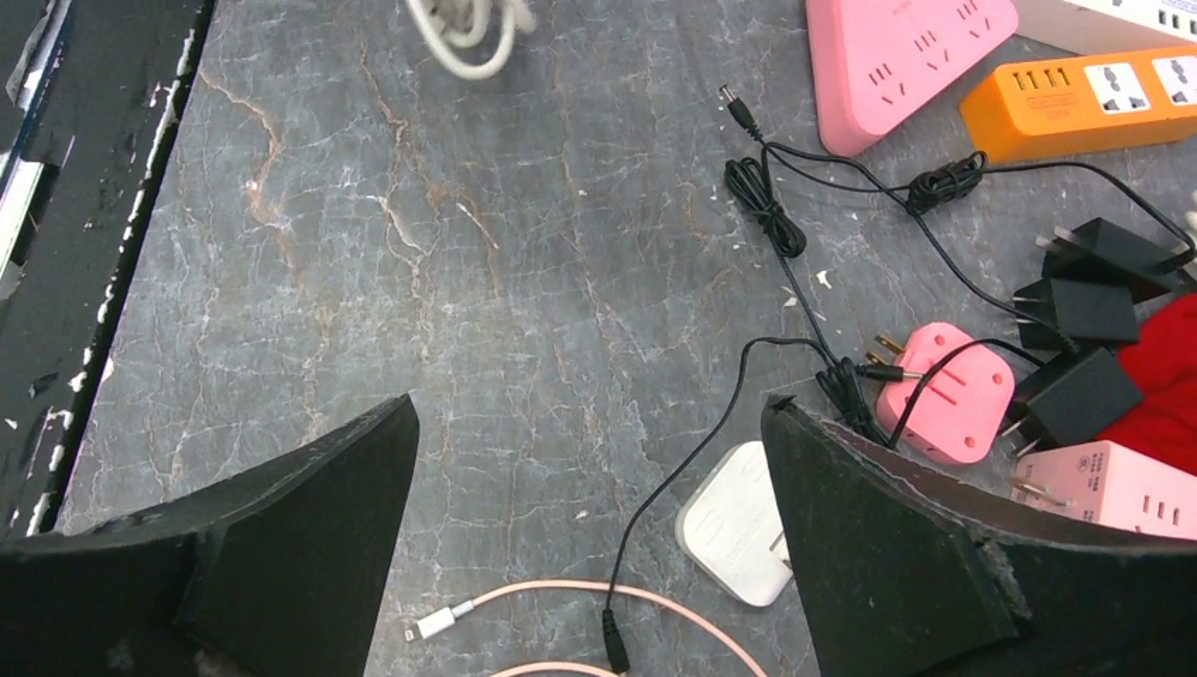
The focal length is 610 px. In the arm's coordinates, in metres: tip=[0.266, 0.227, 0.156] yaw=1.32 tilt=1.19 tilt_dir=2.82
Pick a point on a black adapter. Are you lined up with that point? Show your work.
Black adapter: pixel (1086, 309)
Going straight down, the gripper lands at: (543, 465)
Offset right in the picture ≈ 0.285 m
Offset up in the picture ≈ 0.081 m
Picture right, in the arm's axes = (cos(yaw), sin(yaw)) = (cos(1.32), sin(1.32)) = (0.248, 0.969)
Picture up, in the arm's axes = (-sin(yaw), cos(yaw)) = (-0.969, 0.248)
Move = offset right × picture right + offset up × picture up = 0.285 × (0.248, 0.969) + 0.081 × (-0.969, 0.248) = (-0.008, 0.296) m
Target = tip + move = (0.266, 0.227) + (-0.008, 0.296) = (0.258, 0.523) m
Distance to move = √((-0.008)² + 0.296²) = 0.296 m
Lined up (within 0.02 m)? 0.296 ≥ 0.02, so no
